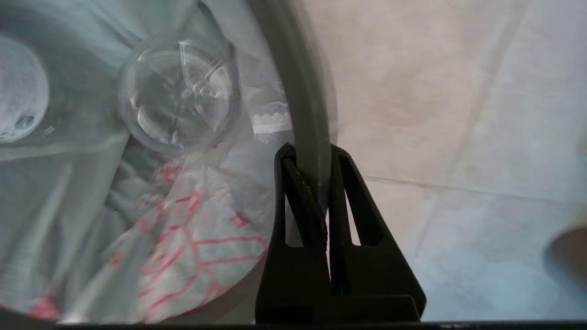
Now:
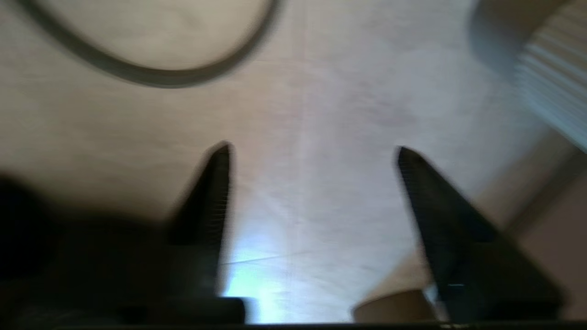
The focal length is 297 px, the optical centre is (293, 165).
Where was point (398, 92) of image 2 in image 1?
[483, 294]
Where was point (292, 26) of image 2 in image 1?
[419, 243]
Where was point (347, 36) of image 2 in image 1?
[454, 254]
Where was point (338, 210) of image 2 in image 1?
out of view
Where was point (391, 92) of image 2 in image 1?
[477, 293]
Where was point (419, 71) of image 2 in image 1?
[502, 282]
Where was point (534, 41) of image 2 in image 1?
out of view
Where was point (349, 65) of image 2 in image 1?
[450, 271]
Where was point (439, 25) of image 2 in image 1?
[522, 257]
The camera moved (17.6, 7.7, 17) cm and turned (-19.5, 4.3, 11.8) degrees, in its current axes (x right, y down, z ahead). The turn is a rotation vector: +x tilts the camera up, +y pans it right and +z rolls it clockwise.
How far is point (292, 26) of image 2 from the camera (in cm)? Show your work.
Match in image 1: (419, 243)
Lens distortion: small
Corrected for the turn = (419, 243) rotated by (19.5, -4.3, -11.8) degrees = (394, 116)
Disparity in x = 394 − 292 = 102 px
Pixels from centre = 394 − 293 = 101 px
Depth = (focal length × move right − pixels from centre × move ahead) ÷ disparity = (297 × 17.6 − 101 × 17) ÷ 102 = (5227.2 − 1717) ÷ 102 = 3510.2 ÷ 102 = 34.4 cm
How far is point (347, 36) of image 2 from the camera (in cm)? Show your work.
Match in image 1: (454, 254)
Lens distortion: small
Corrected for the turn = (454, 254) rotated by (19.5, -4.3, -11.8) degrees = (427, 120)
Disparity in y = 120 − 36 = 84 px
Pixels from centre = 120 − 165 = -45 px
Depth = (focal length × move down − pixels from centre × move ahead) ÷ disparity = (297 × 7.7 − (-45) × 17) ÷ 84 = (2286.9 − (-765)) ÷ 84 = 3051.9 ÷ 84 = 36.3 cm
